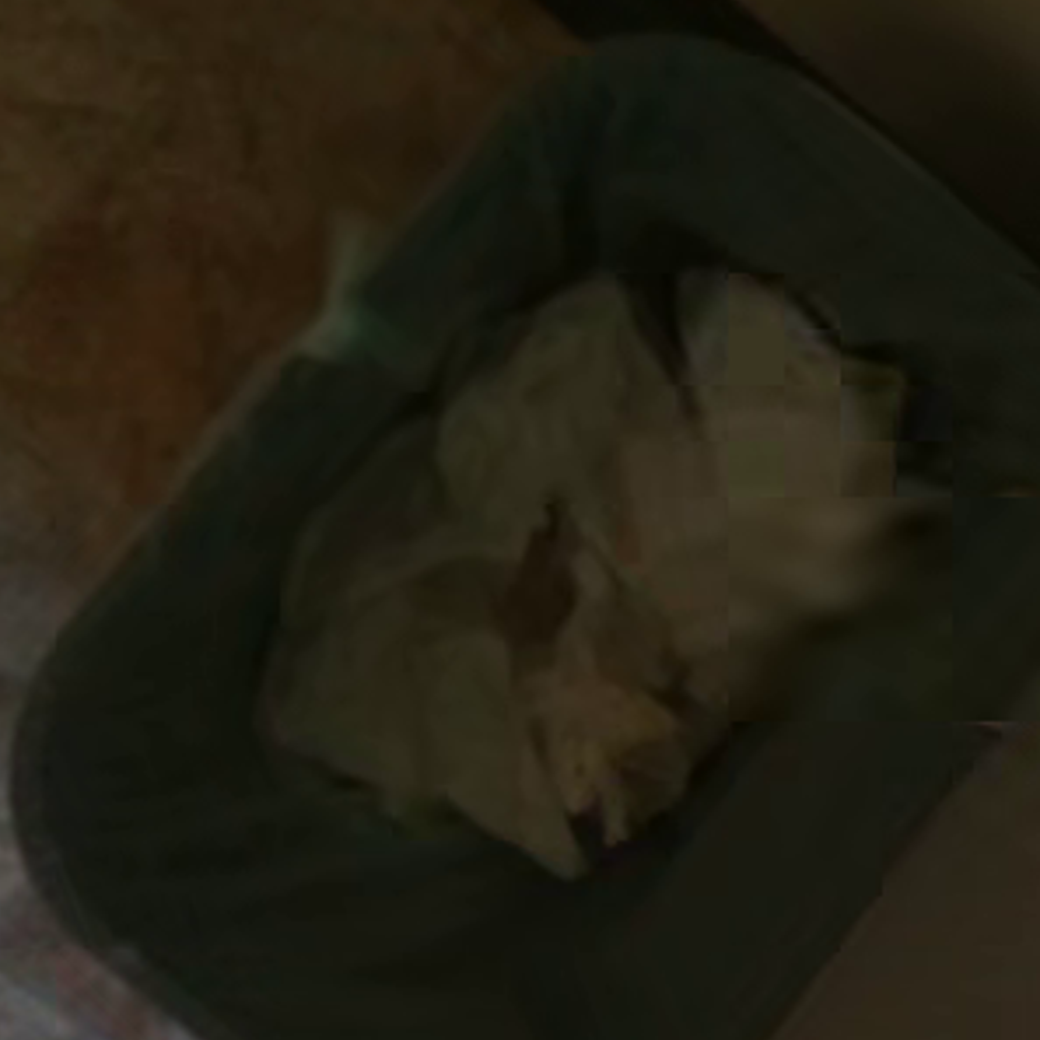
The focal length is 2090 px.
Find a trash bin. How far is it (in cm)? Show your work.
Position in the image: (295, 926)
Opposite edges: (275, 374), (889, 868)
Apparent span = √((889 − 275)² + (868 − 374)²) = 788 px
Real span ≈ 27.3 cm
Distance from the camera = focal length × real span / apparent span = 2090 × 27.3 / 788 = 72.4 cm
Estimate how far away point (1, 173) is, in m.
1.117
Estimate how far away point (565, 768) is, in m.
0.895
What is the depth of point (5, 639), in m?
1.104
